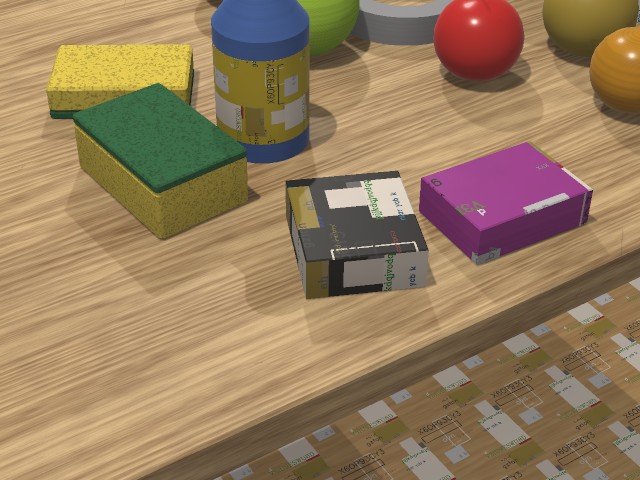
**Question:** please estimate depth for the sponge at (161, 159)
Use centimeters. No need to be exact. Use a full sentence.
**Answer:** The depth of the sponge at (161, 159) is 71 centimeters.

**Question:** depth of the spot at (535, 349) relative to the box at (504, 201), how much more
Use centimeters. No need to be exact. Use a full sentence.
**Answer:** Relative to the camera, the spot at (535, 349) is deeper than the box at (504, 201) by 131 centimeters.

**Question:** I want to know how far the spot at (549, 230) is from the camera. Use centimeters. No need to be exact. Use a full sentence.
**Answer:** The distance between the lens and the spot at (549, 230) is 71 centimeters.

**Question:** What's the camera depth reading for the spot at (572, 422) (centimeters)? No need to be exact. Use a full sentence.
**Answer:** The estimated depth of the spot at (572, 422) from the camera is 188 centimeters.

